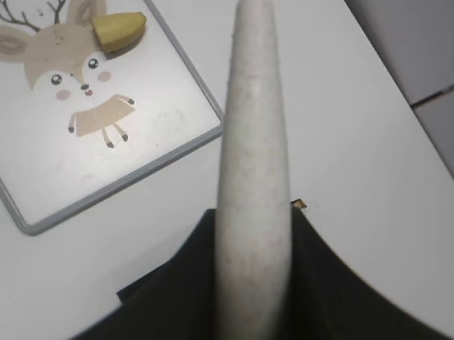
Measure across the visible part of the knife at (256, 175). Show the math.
Physical size ≈ 1.8 cm
Endpoints: (220, 175), (288, 175)
Size in the image = 288 - 220 = 68 px
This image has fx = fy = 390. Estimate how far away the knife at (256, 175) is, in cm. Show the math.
Depth = focal length * physical size / size in the image = 390 * 1.8 / 68 = 10.3 cm
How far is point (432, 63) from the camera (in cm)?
44.7
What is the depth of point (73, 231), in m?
0.37
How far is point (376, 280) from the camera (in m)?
0.44
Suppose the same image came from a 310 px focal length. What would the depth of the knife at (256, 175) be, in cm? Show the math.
Depth = focal length * physical size / size in the image = 310 * 1.8 / 68 = 8.2 cm
